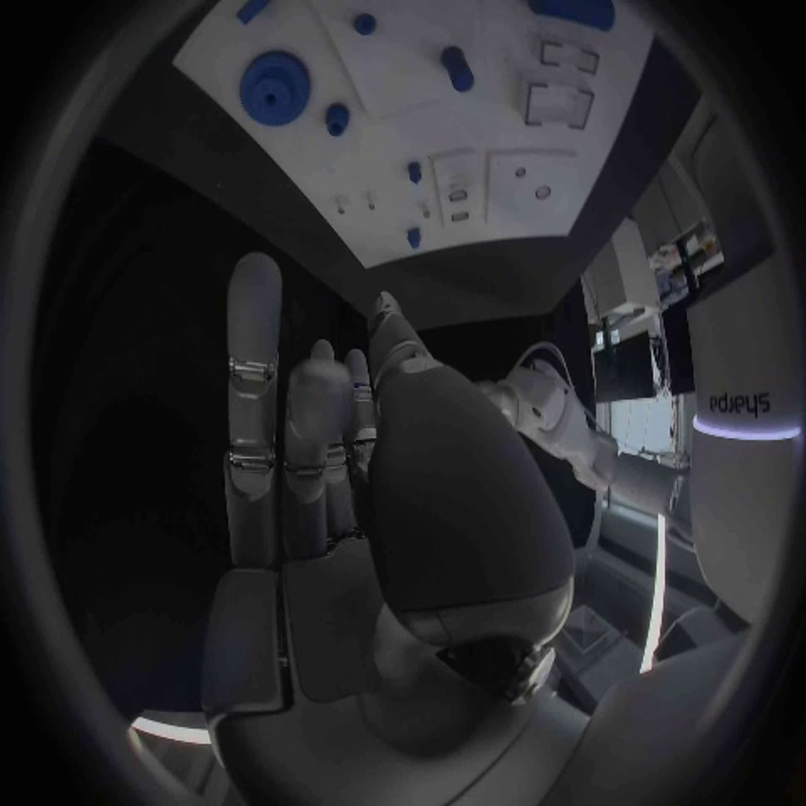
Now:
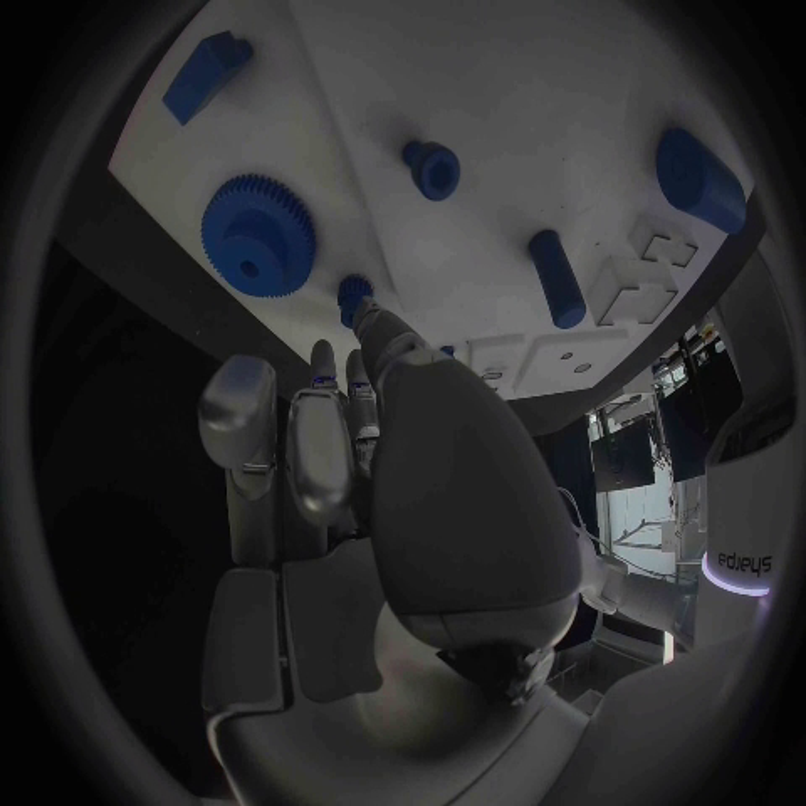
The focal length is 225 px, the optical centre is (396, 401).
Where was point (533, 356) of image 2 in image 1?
[488, 170]
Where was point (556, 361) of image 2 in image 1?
[513, 178]
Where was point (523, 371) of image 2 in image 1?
[486, 191]
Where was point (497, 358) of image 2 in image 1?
[457, 170]
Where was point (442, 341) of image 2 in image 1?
[408, 156]
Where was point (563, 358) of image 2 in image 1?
[518, 175]
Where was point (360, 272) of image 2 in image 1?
[339, 100]
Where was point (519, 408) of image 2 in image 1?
[501, 256]
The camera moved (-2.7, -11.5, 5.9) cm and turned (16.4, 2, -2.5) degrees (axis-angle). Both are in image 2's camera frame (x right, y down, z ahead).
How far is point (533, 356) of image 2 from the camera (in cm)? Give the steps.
In image 1: (488, 170)
Lens distortion: too large to triangulate
Depth ≈ 20.1 cm
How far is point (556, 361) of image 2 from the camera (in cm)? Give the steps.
In image 1: (513, 178)
Lens distortion: too large to triangulate
Depth ≈ 20.7 cm
